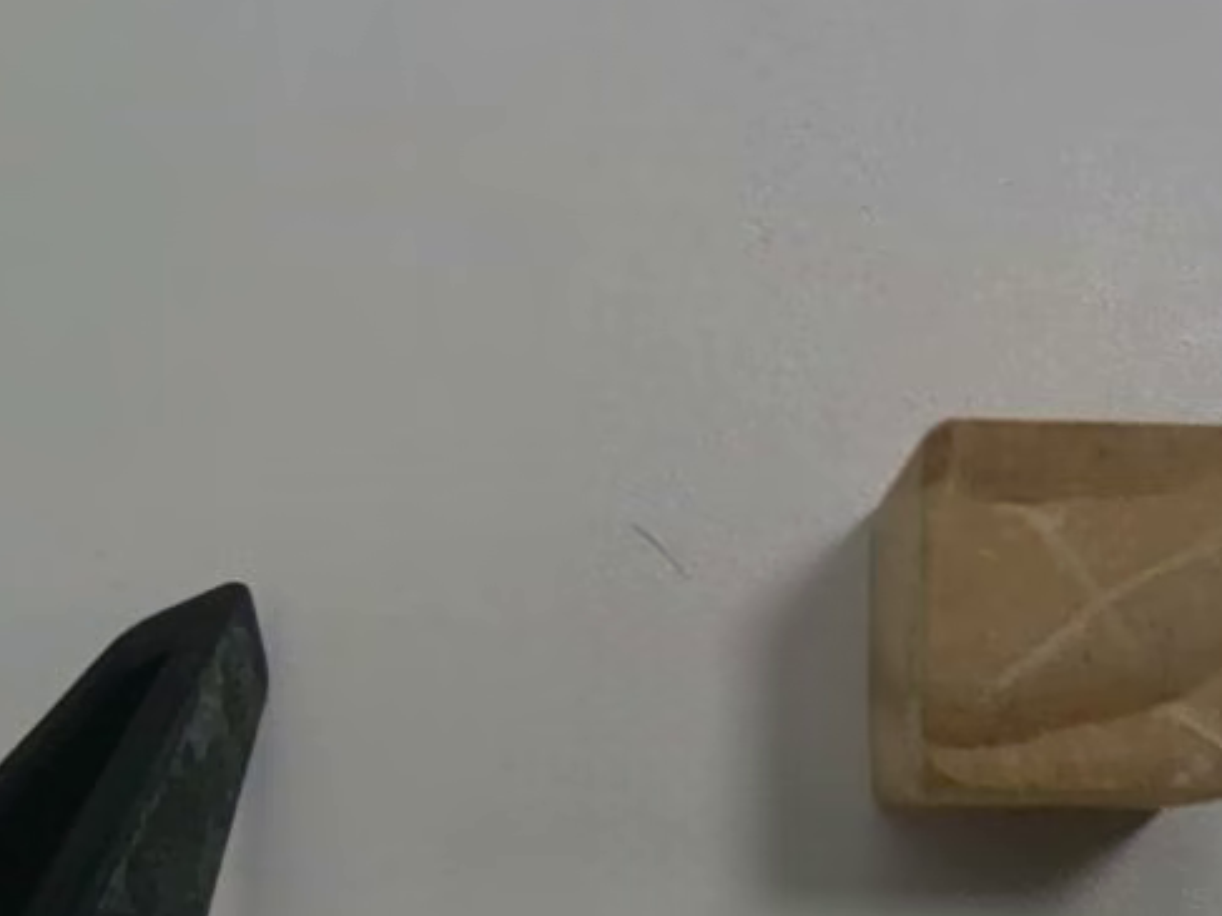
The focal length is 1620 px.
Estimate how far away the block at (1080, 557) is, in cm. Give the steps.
Physical size ≈ 2.6 cm
Edge pixels: (1076, 805), (1083, 421)
Apparent size = √((1083 - 1076)² + (805 - 421)²) = 384 px
Depth = focal length × physical size / apparent size = 1620 × 2.6 / 384 = 11.0 cm
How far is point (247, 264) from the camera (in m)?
0.14
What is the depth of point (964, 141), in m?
0.14
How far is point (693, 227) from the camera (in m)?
0.14
